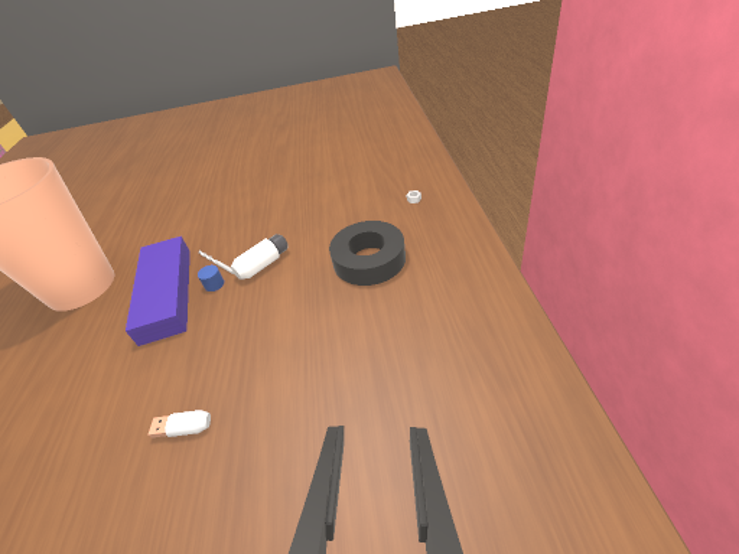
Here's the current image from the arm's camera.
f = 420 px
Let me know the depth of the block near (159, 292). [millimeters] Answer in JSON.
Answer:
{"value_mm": 346}
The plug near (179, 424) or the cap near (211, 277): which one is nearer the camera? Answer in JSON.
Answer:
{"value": "plug"}
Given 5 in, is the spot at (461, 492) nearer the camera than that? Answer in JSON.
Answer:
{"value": false}
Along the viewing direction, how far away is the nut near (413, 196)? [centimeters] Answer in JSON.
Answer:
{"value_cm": 41.8}
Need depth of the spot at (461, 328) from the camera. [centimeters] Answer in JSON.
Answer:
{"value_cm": 30.0}
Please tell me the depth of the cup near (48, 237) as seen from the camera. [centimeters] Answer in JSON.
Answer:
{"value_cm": 32.8}
